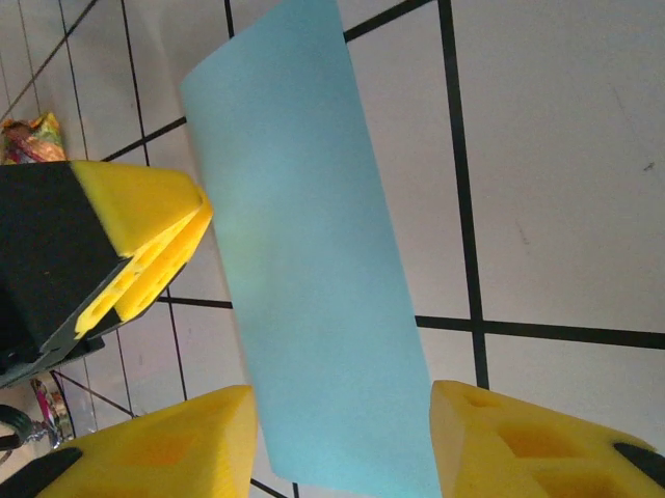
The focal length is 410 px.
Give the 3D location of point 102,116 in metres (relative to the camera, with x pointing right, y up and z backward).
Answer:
(-0.162, 0.097, -0.287)

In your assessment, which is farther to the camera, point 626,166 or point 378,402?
point 378,402

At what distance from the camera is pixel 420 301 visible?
5.43 inches

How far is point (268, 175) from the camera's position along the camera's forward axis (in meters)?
0.179

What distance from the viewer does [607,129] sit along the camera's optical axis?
0.097 metres

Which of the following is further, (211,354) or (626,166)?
(211,354)

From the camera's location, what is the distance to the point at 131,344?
12.35 inches

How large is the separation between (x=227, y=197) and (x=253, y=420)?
0.438 ft

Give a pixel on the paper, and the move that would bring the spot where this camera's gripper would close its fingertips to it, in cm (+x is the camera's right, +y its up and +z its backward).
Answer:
(307, 260), offset (-1.2, 3.1, -7.8)

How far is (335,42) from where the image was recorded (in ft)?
0.476

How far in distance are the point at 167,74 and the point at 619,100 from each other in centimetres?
21.1

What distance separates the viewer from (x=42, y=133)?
0.326m

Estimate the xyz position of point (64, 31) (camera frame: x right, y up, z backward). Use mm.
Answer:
(-204, 170, -310)

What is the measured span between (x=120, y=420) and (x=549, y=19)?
40.9cm

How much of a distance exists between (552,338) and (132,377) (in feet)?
1.025

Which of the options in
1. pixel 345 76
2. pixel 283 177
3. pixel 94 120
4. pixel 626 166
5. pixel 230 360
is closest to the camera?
pixel 626 166

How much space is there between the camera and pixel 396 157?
0.136 meters

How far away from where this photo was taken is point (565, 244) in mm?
106
